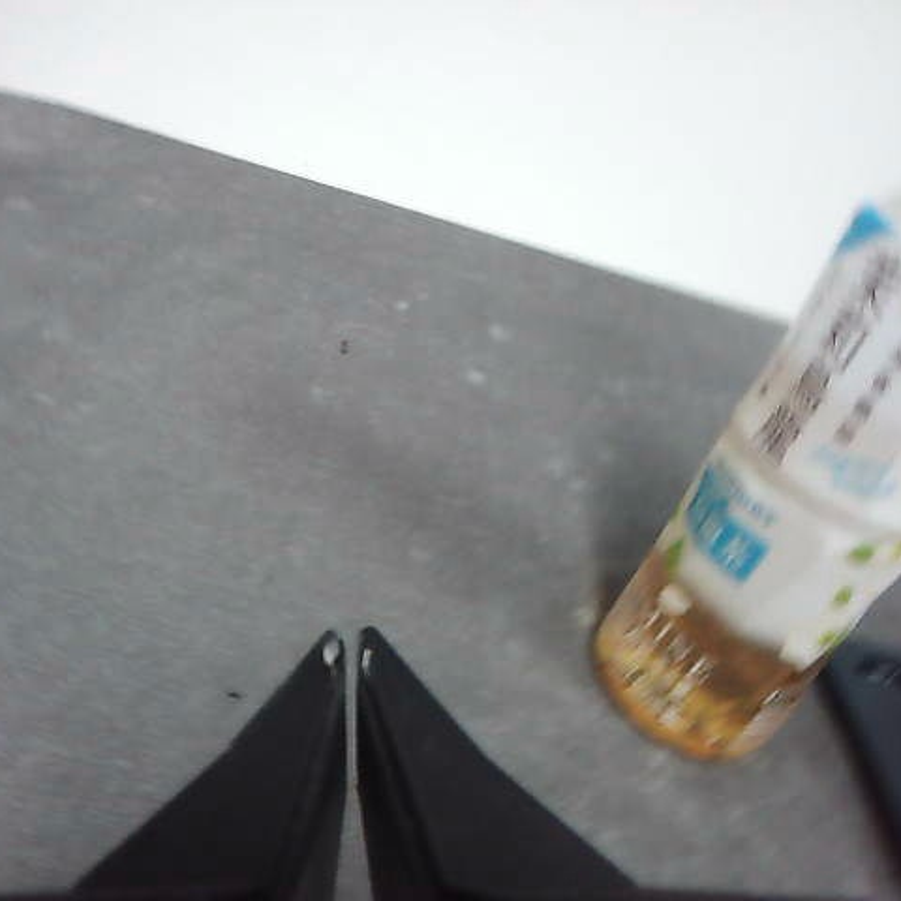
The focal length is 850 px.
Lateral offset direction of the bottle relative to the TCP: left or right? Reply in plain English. Right, I think.
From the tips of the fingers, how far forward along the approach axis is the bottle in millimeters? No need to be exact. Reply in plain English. 111 millimeters or so.
